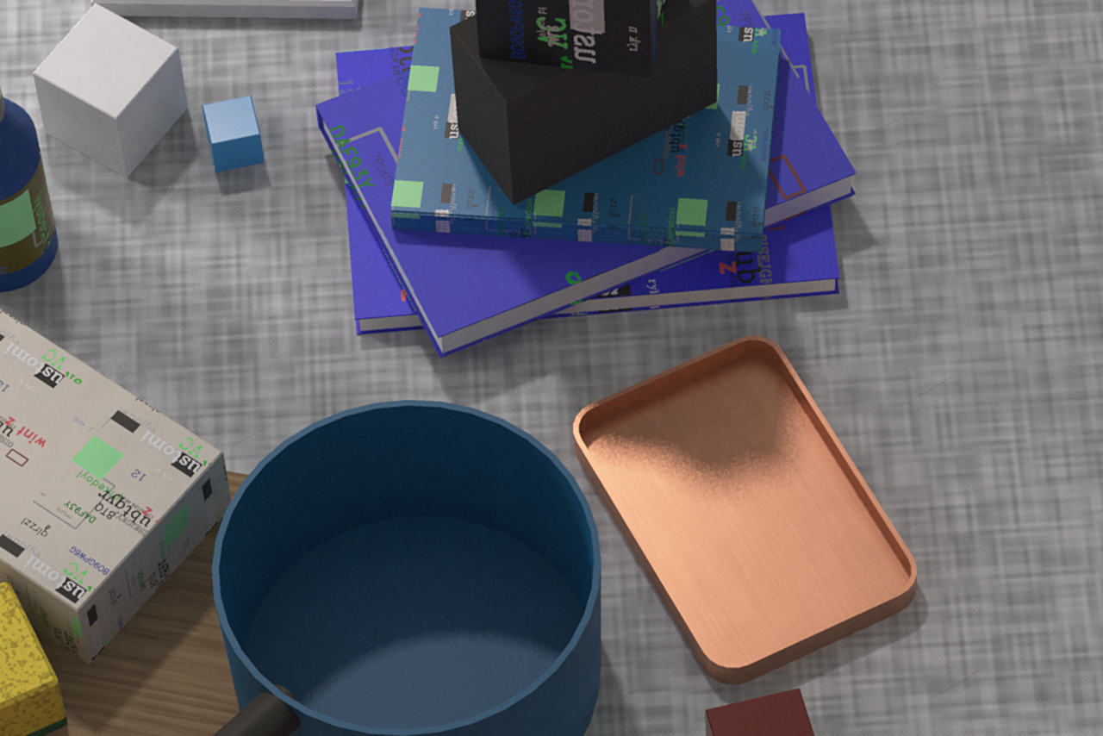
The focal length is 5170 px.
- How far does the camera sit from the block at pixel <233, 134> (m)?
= 2.47
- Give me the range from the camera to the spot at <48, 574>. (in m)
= 2.31
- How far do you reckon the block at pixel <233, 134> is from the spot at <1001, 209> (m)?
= 0.37
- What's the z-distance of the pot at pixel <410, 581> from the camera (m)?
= 2.36
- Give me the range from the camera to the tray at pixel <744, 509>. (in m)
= 2.37
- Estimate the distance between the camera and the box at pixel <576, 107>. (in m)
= 2.38
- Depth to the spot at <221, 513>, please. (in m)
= 2.38
